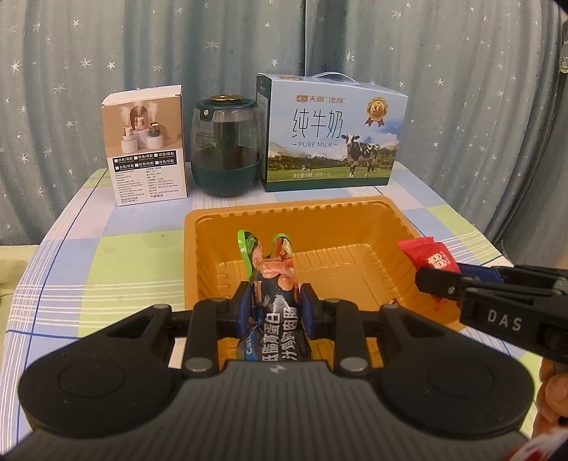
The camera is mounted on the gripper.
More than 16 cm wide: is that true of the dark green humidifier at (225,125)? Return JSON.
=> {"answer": false}
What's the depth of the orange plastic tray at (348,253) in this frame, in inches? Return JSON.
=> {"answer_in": 13.8}
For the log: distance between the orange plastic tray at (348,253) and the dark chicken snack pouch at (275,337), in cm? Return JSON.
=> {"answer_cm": 25.2}
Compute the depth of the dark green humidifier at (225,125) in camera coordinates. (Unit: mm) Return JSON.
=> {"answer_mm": 377}
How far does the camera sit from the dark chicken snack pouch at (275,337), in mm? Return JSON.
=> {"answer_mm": 120}
